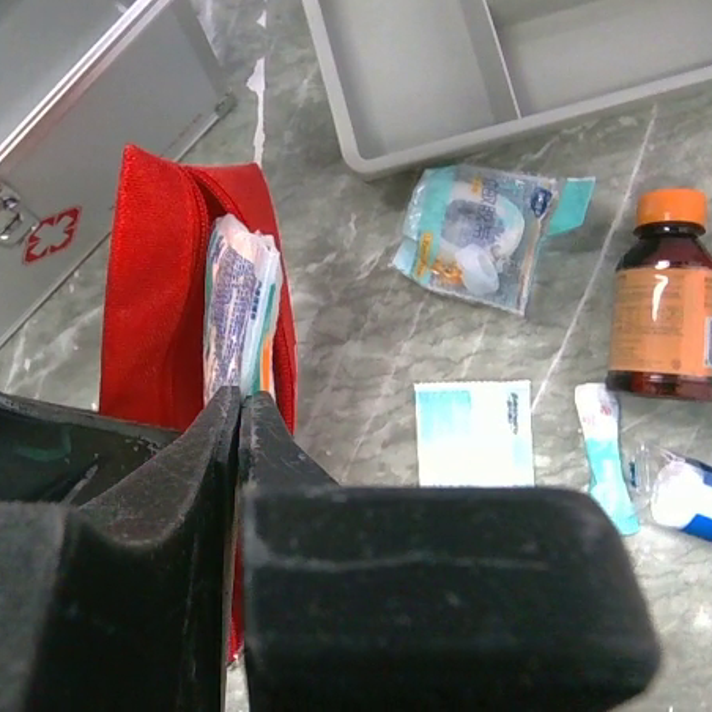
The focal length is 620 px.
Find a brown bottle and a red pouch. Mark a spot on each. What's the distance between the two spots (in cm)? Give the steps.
Brown bottle: at (663, 334), depth ≈ 27.7 cm
Red pouch: at (170, 203), depth ≈ 18.2 cm
Offset across the image ≈ 21.1 cm
Depth offset = 27.7 - 18.2 = 9.5 cm
Distance = sqrt(offset across the image^2 + depth offset^2) = sqrt(21.1^2 + 9.5^2) = 23.1 cm
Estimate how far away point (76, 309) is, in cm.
36.5
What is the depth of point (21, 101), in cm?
38.0
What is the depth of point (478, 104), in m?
0.339
